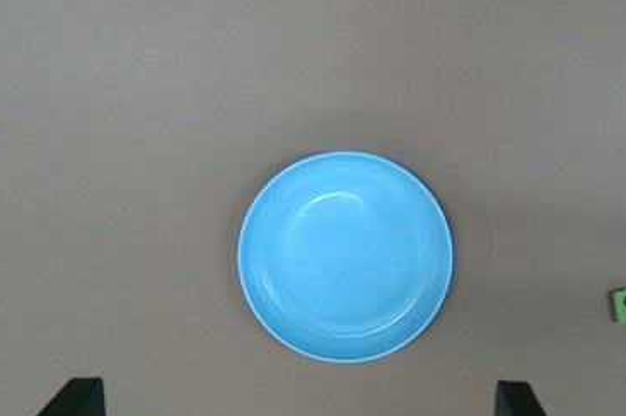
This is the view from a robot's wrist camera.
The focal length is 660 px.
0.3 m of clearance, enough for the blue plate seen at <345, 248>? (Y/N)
Y
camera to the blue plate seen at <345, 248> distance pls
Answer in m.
about 0.634 m
